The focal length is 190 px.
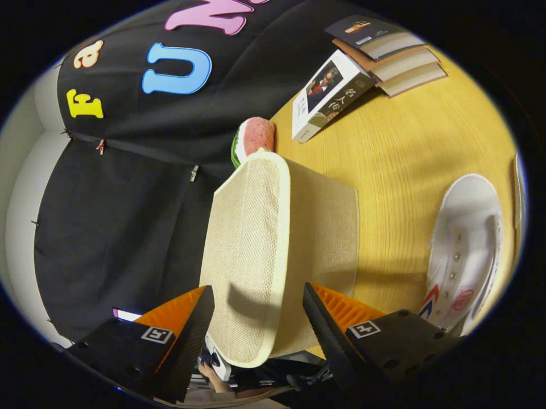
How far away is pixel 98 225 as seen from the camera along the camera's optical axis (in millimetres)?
676

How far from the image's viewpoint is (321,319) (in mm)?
91

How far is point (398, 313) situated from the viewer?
68 mm

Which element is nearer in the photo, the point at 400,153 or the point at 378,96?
the point at 400,153

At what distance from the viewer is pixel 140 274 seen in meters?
0.729

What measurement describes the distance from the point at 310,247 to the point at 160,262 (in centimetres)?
91.6

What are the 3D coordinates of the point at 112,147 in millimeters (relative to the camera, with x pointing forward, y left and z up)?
(773, 964, 419)

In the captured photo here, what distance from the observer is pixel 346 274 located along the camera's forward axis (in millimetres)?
218

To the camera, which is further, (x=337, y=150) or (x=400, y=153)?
(x=337, y=150)

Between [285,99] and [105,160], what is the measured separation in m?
1.062

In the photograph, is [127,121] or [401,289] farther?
[127,121]

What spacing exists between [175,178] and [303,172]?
0.928 meters

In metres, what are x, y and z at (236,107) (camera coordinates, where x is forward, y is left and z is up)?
(0.686, 0.145, 0.481)

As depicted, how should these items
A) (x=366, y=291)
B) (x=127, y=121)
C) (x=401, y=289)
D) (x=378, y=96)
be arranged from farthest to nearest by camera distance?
(x=127, y=121)
(x=378, y=96)
(x=366, y=291)
(x=401, y=289)

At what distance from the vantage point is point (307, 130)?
394 mm

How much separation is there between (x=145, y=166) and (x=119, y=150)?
0.246 meters

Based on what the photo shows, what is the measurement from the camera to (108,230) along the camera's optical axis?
0.702 meters

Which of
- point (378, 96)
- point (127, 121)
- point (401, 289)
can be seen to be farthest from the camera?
point (127, 121)

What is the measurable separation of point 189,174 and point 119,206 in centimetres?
45.6

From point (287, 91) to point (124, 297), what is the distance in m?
1.389

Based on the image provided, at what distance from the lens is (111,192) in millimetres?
746

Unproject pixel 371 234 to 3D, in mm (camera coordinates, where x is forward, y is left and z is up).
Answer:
(245, -145, -49)

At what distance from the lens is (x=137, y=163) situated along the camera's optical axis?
838 mm
